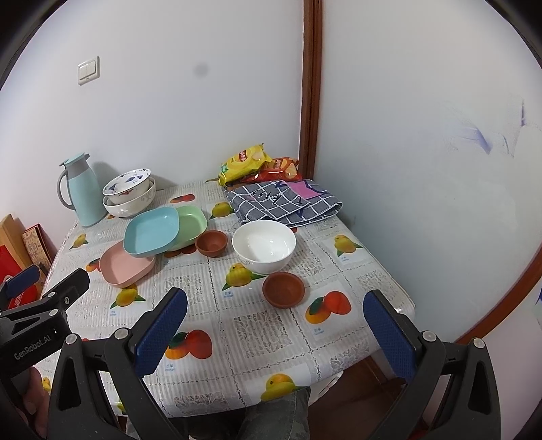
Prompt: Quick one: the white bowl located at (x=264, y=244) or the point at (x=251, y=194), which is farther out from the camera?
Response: the point at (x=251, y=194)

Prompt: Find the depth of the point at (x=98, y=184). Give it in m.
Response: 0.517m

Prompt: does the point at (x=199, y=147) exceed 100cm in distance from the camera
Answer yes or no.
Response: no

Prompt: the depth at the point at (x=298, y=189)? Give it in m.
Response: 0.596m

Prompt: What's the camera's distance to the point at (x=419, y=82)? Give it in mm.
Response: 297mm

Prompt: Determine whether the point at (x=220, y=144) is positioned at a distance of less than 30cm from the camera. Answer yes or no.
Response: no

